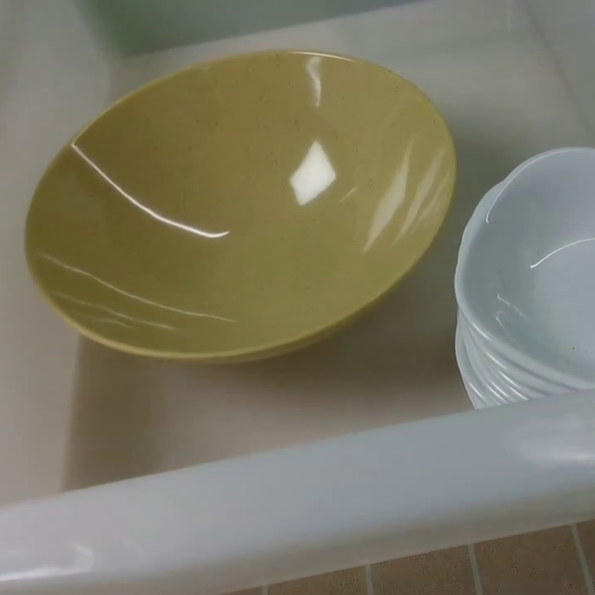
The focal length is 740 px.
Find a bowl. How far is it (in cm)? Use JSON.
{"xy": [243, 201], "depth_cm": 46.6}
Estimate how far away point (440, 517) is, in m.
0.21
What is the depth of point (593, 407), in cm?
22.2
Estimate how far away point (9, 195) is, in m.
0.40
